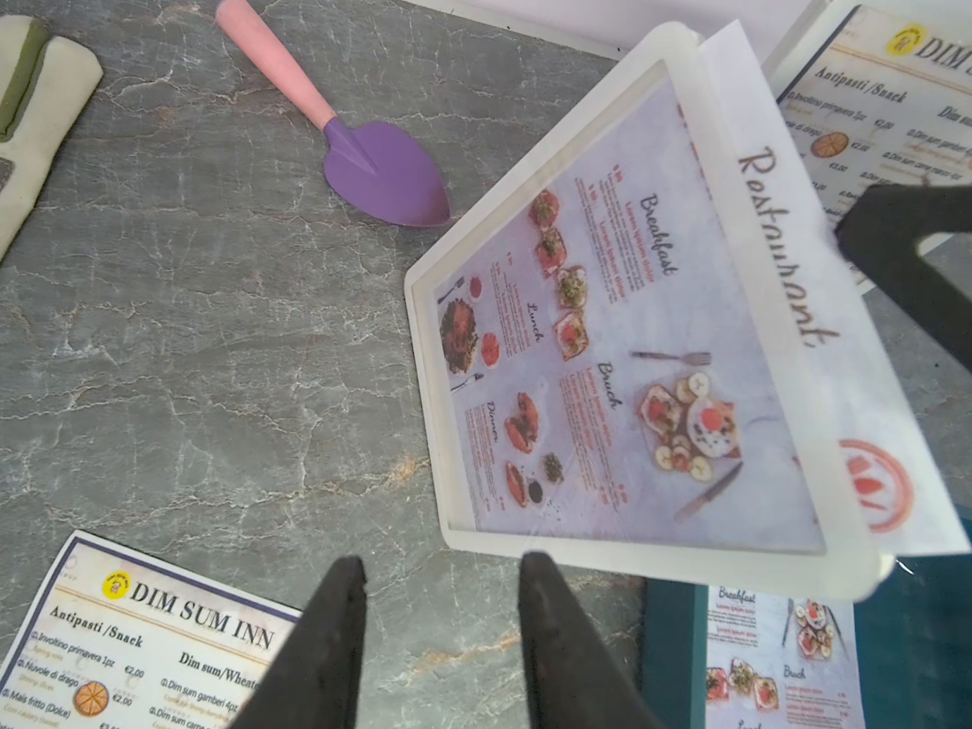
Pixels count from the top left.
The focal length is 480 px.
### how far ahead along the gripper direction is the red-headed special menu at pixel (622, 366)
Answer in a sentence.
Looking down the gripper's axis, the fingertips are behind the red-headed special menu by 3.4 in.

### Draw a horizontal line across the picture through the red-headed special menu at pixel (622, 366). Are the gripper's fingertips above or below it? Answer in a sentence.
The gripper's fingertips appear below the red-headed special menu at pixel (622, 366) in the picture.

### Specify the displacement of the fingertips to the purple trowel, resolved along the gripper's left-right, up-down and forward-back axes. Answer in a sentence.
I can touch the purple trowel with my fingertips by moving 1.5 in left, 0.6 in up and 11.6 in forward.

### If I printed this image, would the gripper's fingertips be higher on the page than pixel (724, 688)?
Yes.

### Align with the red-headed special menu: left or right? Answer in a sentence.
Horizontally, the red-headed special menu is offset from the gripper to the right.

